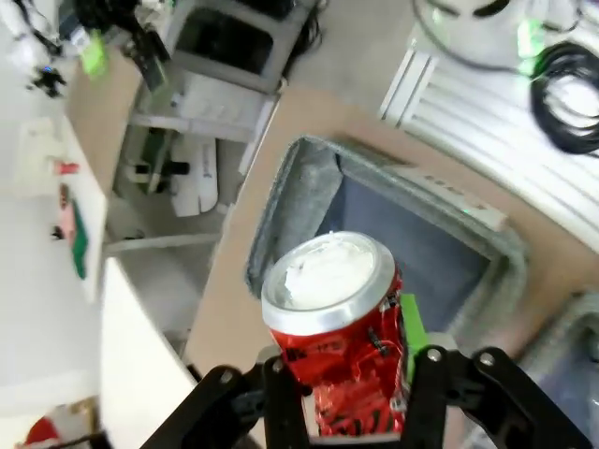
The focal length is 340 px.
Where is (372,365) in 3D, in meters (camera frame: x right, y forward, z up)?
(0.027, 0.108, -0.046)

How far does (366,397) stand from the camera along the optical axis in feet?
0.348

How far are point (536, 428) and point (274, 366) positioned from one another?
0.084 meters

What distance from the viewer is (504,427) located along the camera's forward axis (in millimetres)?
79

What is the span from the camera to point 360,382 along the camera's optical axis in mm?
107

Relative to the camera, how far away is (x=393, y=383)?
0.107 meters

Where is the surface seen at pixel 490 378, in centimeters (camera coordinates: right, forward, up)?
(6.3, 8.8, -4.6)

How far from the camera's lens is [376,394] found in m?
0.107

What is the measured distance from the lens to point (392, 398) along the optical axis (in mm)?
106

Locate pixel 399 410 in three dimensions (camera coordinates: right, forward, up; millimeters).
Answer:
(38, 105, -63)

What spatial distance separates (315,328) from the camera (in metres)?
0.108

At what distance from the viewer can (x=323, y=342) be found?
0.108m

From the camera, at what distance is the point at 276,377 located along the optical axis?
101 millimetres
